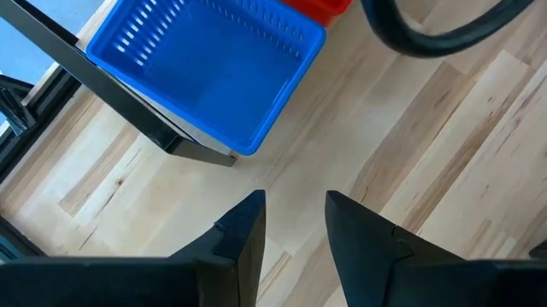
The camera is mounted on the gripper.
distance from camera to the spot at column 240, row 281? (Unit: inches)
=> ~2.3in
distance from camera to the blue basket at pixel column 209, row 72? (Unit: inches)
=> ~10.6in
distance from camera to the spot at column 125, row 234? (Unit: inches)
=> ~12.4in
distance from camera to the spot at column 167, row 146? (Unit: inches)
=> ~5.3in
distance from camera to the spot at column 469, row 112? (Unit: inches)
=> ~12.2in
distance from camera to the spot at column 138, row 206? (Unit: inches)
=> ~12.5in
